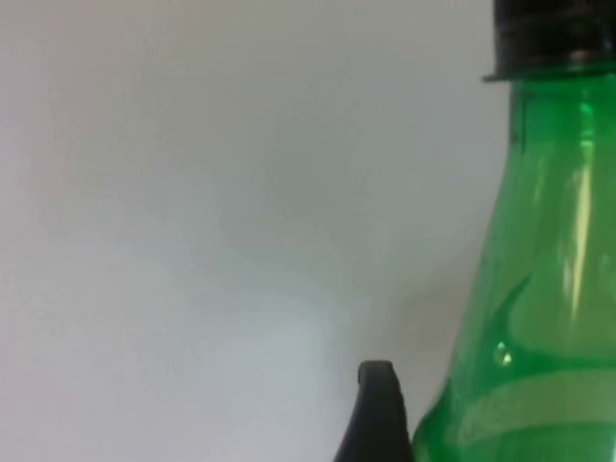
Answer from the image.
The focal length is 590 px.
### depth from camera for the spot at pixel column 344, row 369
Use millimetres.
The camera is 157 mm from the spot at pixel column 344, row 369.

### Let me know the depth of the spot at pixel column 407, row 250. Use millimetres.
Close to 150 mm.

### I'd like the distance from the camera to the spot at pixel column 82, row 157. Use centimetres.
Estimated at 13.7 cm.

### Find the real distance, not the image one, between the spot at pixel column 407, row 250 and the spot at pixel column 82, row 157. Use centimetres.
About 8.1 cm apart.

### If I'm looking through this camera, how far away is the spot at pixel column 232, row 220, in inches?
Somewhere near 5.7 in.

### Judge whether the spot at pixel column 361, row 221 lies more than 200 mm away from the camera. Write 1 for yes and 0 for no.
0

